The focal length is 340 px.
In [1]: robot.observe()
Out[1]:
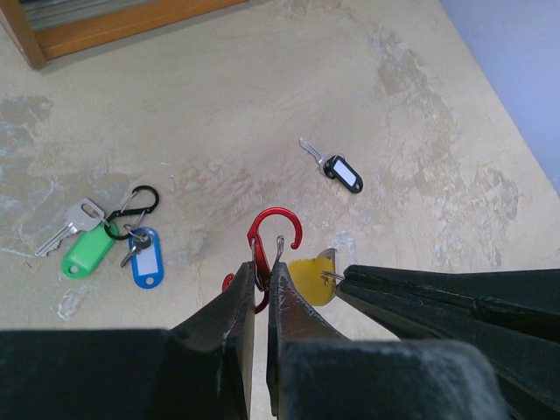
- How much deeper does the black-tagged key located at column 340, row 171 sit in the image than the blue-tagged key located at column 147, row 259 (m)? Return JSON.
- {"estimate_m": 0.079}
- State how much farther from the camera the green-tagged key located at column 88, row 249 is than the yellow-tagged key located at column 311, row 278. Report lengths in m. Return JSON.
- {"estimate_m": 0.108}
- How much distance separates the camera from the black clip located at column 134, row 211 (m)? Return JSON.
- {"estimate_m": 0.270}
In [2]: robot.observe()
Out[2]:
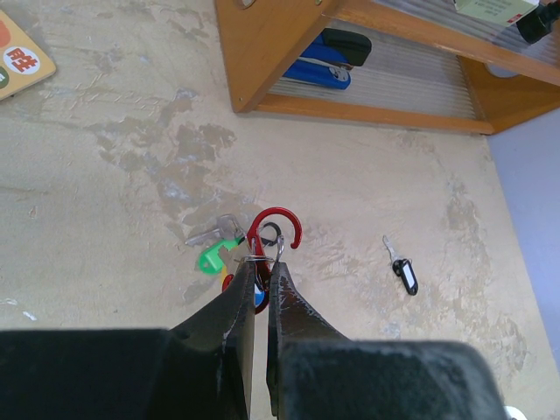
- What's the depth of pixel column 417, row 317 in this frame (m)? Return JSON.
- {"estimate_m": 0.421}
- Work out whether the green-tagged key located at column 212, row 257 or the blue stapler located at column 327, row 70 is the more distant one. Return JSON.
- {"estimate": "blue stapler"}
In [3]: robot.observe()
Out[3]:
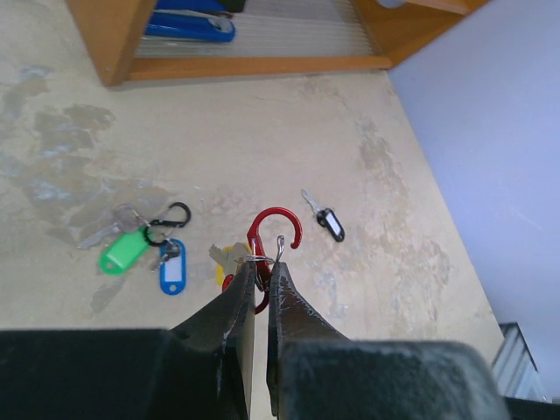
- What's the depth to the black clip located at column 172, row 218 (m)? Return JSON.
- {"estimate_m": 0.309}
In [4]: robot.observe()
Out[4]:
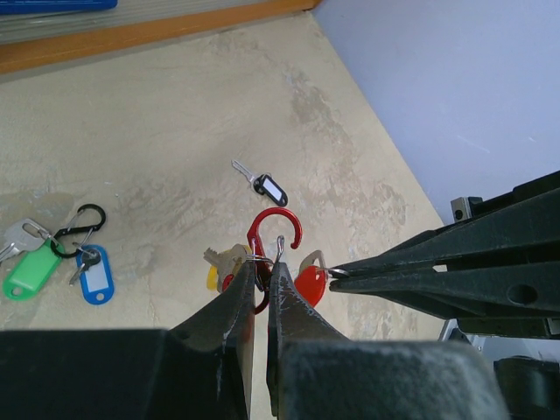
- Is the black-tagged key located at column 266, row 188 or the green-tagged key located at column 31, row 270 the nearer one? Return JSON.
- {"estimate": "green-tagged key"}
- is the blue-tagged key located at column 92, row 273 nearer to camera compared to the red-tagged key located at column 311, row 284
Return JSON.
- {"estimate": false}
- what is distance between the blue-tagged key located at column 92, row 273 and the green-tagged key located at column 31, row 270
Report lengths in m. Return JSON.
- {"estimate_m": 0.040}
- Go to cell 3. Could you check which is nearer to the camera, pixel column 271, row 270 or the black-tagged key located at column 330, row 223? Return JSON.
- {"estimate": "pixel column 271, row 270"}
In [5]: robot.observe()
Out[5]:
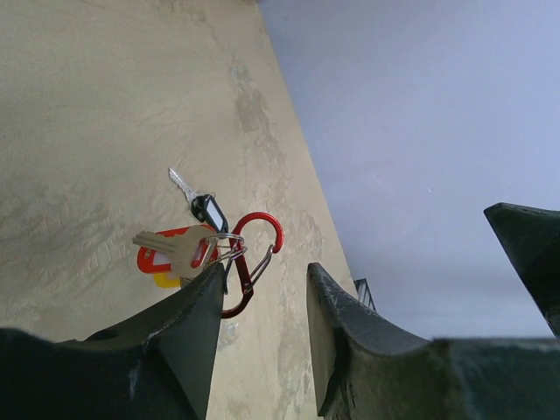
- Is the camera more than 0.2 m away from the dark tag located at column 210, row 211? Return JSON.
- {"estimate": true}
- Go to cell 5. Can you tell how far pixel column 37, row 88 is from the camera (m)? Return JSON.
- {"estimate_m": 0.187}
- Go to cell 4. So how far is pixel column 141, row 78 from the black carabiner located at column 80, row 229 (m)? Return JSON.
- {"estimate_m": 0.172}
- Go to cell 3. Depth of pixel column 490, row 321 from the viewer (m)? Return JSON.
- {"estimate_m": 0.609}
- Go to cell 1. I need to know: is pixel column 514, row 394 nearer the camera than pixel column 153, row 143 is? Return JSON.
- {"estimate": true}
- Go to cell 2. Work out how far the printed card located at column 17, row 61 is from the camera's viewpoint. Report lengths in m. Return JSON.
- {"estimate_m": 0.258}
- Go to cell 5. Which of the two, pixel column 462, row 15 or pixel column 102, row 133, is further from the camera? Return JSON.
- {"estimate": "pixel column 462, row 15"}
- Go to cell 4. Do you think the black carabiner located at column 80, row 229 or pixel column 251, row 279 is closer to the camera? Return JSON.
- {"estimate": "pixel column 251, row 279"}
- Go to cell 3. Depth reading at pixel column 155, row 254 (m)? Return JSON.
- {"estimate_m": 0.291}
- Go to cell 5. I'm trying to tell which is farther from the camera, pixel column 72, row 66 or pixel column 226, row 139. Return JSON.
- {"estimate": "pixel column 226, row 139"}
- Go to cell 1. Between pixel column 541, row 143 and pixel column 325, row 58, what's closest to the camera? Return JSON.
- {"estimate": "pixel column 325, row 58"}
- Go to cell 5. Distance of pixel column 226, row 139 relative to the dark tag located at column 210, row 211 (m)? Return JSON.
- {"estimate_m": 0.094}
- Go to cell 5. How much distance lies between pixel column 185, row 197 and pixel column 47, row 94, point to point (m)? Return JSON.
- {"estimate_m": 0.116}
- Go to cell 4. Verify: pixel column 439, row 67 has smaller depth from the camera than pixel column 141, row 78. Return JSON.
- {"estimate": false}
